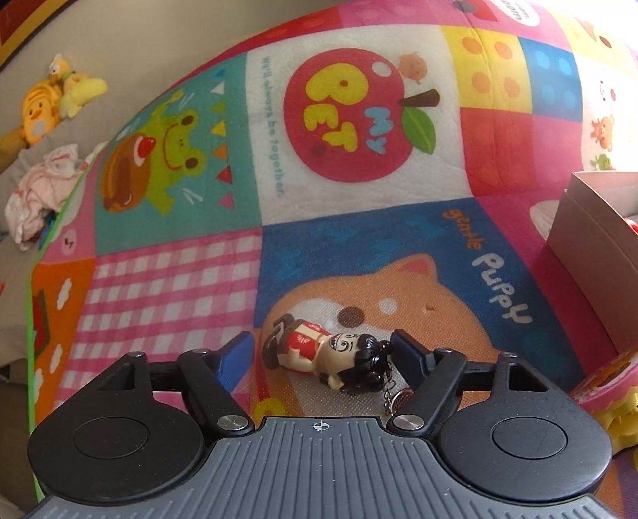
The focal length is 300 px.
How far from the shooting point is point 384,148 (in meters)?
0.250

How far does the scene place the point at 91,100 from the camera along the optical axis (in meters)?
0.664

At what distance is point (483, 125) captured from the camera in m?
0.241

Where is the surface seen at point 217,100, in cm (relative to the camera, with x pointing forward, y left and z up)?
(24.3, 9.8, 15.6)

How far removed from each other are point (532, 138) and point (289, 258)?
0.290 metres

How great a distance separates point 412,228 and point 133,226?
0.267 metres

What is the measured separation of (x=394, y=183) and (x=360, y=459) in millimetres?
244

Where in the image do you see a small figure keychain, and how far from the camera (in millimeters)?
[323,355], 137 millimeters

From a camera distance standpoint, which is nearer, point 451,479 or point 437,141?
point 451,479

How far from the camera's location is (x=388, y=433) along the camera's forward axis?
0.189ft

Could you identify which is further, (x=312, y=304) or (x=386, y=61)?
(x=386, y=61)

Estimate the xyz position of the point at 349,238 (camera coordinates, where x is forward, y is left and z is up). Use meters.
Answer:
(0.237, -0.024, 0.020)

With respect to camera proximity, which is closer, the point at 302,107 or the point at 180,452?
the point at 180,452

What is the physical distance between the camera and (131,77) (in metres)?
0.758

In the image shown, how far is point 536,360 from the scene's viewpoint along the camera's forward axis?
134 millimetres

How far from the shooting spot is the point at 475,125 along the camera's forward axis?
241mm

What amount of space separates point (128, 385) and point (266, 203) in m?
0.205

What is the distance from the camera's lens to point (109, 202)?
10.24 inches
